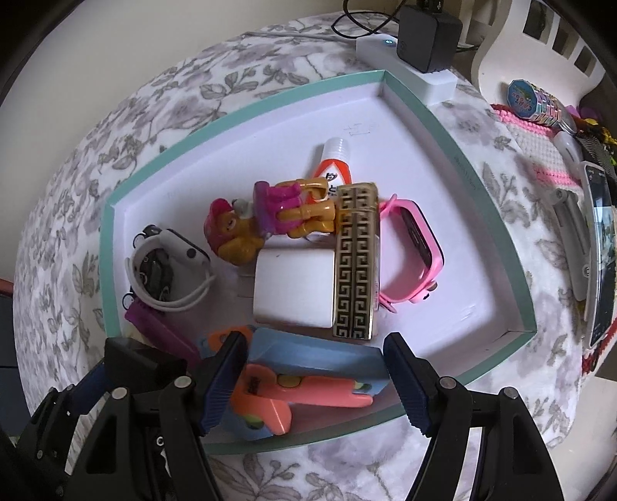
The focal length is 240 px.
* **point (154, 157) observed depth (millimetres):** 199
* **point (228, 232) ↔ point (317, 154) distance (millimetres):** 94
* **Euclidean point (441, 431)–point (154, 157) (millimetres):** 313
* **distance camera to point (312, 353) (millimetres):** 103
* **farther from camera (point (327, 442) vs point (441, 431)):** point (327, 442)
